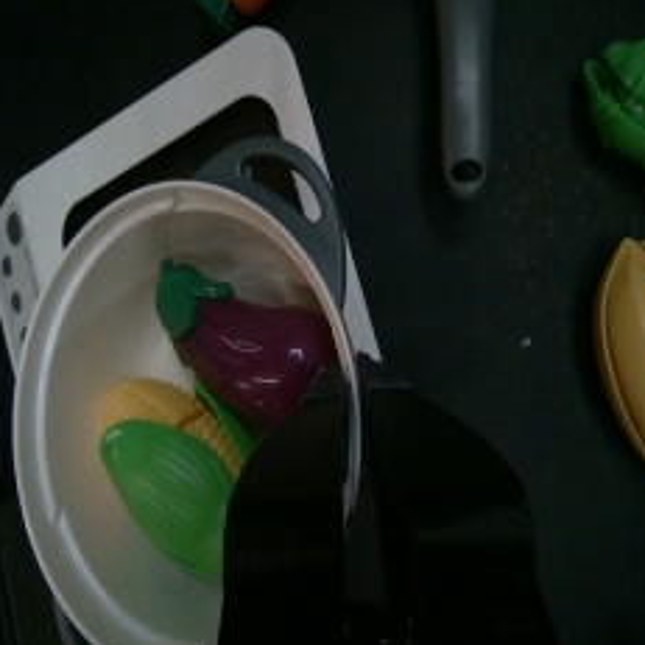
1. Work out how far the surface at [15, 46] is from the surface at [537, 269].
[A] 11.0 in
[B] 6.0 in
A
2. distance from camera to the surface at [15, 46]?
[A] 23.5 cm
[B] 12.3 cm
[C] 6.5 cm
A
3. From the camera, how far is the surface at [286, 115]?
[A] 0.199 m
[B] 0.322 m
A
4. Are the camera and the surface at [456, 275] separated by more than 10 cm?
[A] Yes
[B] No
A
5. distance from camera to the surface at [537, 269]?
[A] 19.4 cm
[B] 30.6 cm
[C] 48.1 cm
A
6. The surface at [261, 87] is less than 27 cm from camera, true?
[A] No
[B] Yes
B
